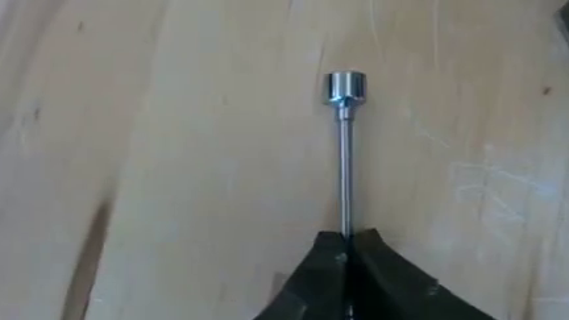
Guess how far the thin metal rod near (343, 160) is from the lens. In cm, please.
Answer: 8.7 cm
What depth does the camera see the spot at pixel (349, 187) at in cm?
Answer: 8.7 cm
distance from camera to the spot at pixel (440, 17) in cm?
Answer: 9.0 cm
What's the camera's distance to the spot at pixel (275, 0) in cm?
Answer: 8.9 cm
the depth at the spot at pixel (38, 28) in cm?
Answer: 8.7 cm
How far does the camera sit from the spot at pixel (441, 233) in cm?
Answer: 8.6 cm
How far off is the spot at pixel (53, 307) from whoever took this picture in cm?
Answer: 8.3 cm
Estimate how far the thin metal rod near (343, 160) lies from the spot at pixel (53, 307) in the physical scene. In cm, please.
Answer: 6.4 cm
